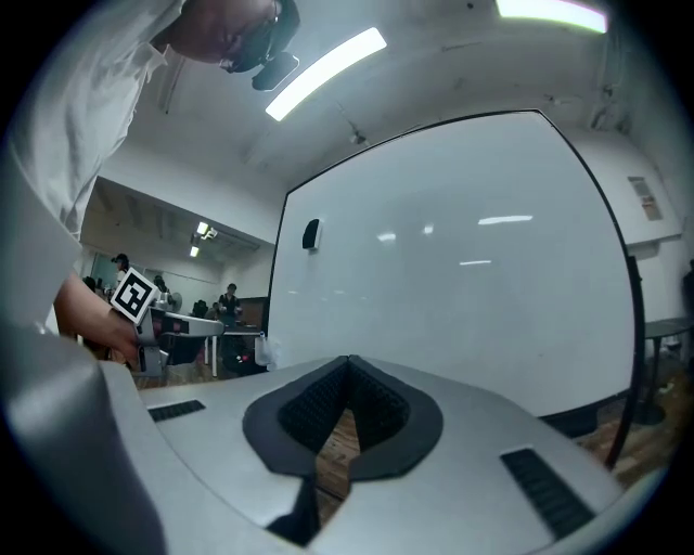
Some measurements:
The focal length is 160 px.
[request] Estimate depth: the point at (x=436, y=159). Use centimetres. Round it.
[reply] 40 centimeters
[request] Is the separation between the point at (x=427, y=231) and the camera under 20 centimeters? True or false?
[reply] false
[request] Relative to the camera, is the point at (x=211, y=275) farther off than the point at (x=266, y=267)? True or false?
[reply] true
[request] How much distance separates the camera from the point at (x=311, y=199) (centimetres)? Round it.
[reply] 68 centimeters
